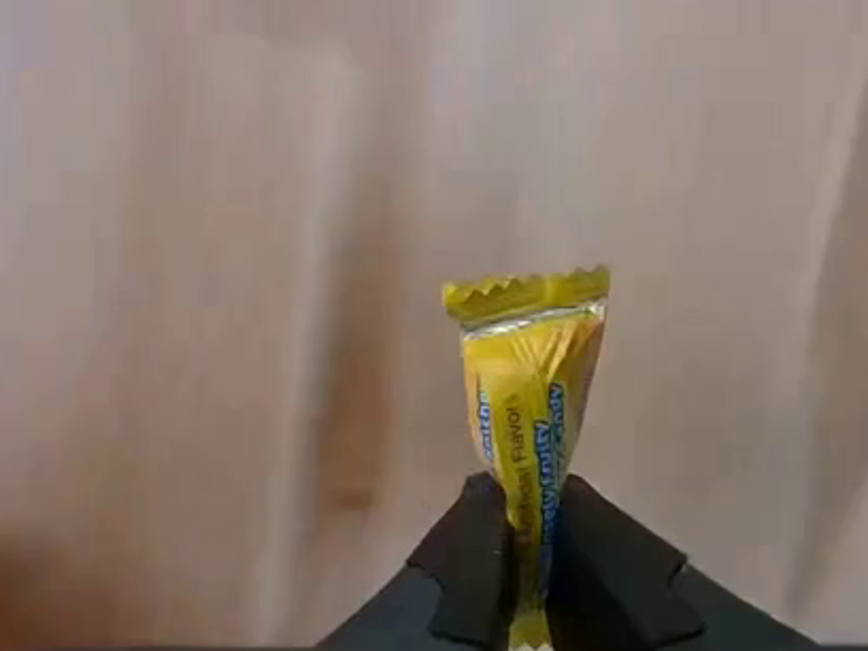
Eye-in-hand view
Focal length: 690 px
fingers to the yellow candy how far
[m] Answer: 0.037 m
